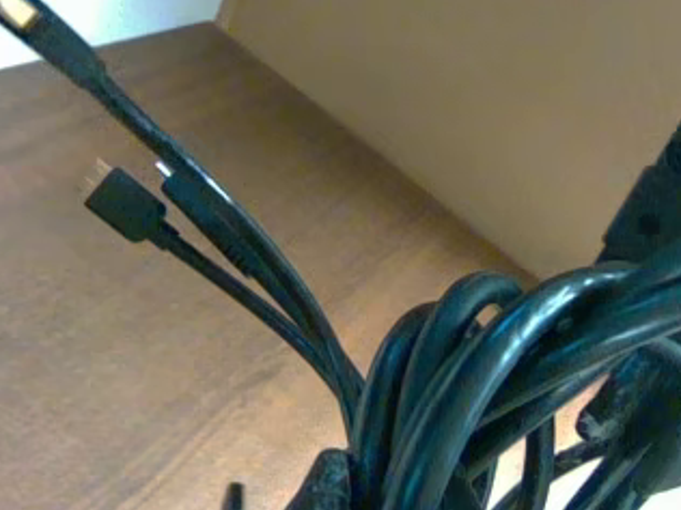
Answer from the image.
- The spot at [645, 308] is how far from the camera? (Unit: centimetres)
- about 8.8 cm
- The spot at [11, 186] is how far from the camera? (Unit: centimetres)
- about 64.4 cm
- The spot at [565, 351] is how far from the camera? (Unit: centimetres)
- about 8.8 cm
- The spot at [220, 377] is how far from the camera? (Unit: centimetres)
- about 60.3 cm
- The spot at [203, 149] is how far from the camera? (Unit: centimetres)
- about 80.6 cm
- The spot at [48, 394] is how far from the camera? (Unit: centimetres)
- about 52.7 cm
